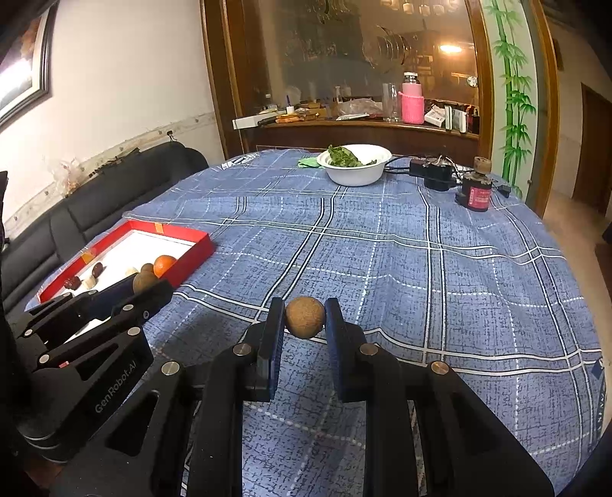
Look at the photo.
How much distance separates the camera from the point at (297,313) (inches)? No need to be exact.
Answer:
4 in
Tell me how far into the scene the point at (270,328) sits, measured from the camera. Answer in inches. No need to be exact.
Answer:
4 in
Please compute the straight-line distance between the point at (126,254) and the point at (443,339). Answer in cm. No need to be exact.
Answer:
46 cm
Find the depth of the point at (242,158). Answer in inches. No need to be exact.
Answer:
28 in
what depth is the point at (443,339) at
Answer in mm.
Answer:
157 mm
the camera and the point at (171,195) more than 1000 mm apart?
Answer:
no
